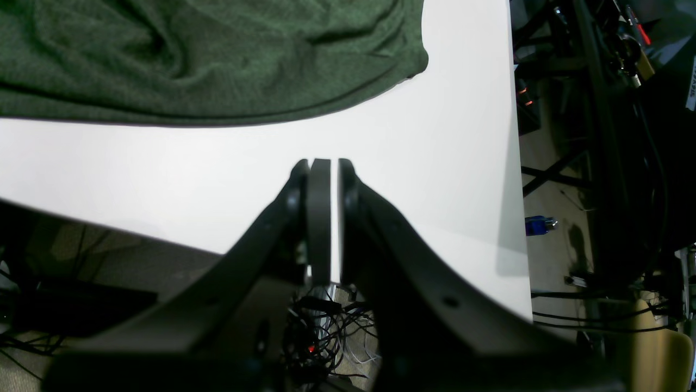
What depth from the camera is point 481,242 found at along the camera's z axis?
1.108ft

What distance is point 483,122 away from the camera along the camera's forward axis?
39.9cm

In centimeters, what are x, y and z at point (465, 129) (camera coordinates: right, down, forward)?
(14.8, -8.4, 37.1)

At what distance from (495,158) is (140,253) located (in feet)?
3.037

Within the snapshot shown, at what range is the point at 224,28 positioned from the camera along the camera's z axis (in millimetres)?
197

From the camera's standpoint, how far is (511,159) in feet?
1.361

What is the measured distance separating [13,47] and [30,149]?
0.047m

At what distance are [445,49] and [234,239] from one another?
35.0cm

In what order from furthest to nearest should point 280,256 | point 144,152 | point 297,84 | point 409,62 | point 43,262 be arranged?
point 43,262
point 409,62
point 297,84
point 144,152
point 280,256

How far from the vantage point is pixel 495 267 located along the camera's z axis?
0.338 m

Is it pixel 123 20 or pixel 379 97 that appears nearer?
pixel 123 20

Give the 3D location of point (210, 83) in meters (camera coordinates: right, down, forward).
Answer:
(-0.083, -0.069, 0.181)

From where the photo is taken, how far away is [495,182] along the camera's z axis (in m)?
0.380

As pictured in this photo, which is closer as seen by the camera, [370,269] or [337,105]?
[370,269]

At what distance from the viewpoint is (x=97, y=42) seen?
0.148m

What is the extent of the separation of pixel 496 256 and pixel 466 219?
0.061 meters

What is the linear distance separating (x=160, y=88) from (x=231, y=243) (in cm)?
9.4

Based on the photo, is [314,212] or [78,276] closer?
[314,212]

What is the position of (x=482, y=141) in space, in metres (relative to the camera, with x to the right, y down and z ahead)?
(0.175, -0.072, 0.387)

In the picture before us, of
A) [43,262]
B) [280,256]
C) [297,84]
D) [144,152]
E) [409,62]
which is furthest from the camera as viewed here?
[43,262]

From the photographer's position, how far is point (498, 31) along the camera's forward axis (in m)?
0.491

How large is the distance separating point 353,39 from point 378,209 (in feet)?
0.776

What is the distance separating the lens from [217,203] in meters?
0.177
